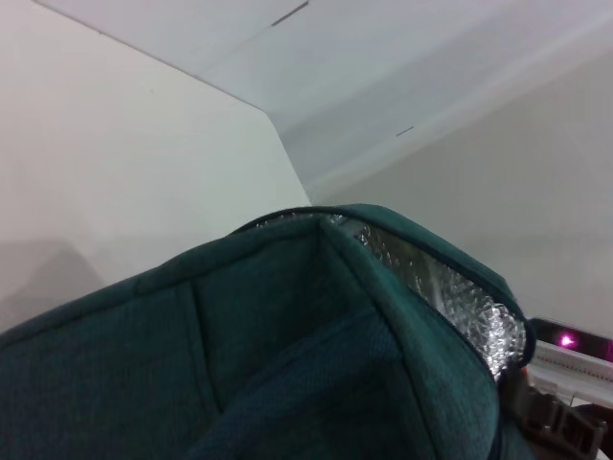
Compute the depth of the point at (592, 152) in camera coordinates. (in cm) 140.3 centimeters.
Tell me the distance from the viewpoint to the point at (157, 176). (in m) 0.474 meters.
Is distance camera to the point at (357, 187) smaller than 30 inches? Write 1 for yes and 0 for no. 0
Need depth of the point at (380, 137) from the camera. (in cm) 120.7 centimeters.
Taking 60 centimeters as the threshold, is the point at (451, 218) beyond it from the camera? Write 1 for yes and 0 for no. 1
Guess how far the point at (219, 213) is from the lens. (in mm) 550 millimeters.
